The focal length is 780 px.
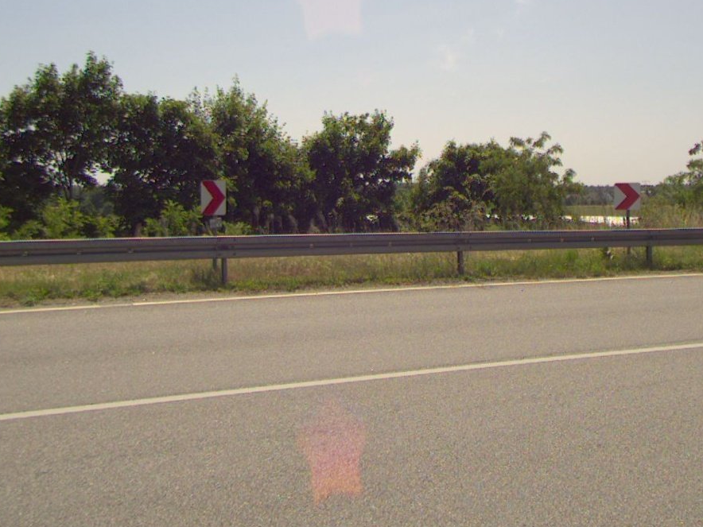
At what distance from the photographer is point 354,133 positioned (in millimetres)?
35494

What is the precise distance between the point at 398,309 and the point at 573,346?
2461 mm

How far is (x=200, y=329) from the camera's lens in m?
7.90

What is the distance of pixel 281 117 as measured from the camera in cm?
3141

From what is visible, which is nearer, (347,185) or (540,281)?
(540,281)

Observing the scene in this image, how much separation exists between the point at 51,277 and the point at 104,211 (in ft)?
48.8

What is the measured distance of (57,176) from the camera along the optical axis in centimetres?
2775

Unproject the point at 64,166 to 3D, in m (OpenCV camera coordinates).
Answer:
(-10.19, -3.32, 27.68)

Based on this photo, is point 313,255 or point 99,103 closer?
point 313,255

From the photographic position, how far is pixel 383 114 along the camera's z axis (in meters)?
35.1

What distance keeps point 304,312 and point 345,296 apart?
1.44 metres

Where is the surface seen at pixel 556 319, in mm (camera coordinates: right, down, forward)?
(2304, 593, 8859)

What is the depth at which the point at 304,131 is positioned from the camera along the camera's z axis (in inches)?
1339

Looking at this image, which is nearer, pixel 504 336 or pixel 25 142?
pixel 504 336

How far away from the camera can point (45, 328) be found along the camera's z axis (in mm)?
7892

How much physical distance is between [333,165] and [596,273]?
22.1 meters

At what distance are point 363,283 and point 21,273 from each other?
521 cm

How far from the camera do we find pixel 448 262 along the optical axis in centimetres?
1287

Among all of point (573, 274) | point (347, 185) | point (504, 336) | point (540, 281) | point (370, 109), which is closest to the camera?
point (504, 336)

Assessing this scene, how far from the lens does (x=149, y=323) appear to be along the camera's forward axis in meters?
8.32

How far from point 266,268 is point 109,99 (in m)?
17.5

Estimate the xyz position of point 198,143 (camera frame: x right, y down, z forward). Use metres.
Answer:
(-5.54, -4.17, 28.10)

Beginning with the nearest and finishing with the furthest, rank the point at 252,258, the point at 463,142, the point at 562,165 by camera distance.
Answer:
1. the point at 252,258
2. the point at 562,165
3. the point at 463,142
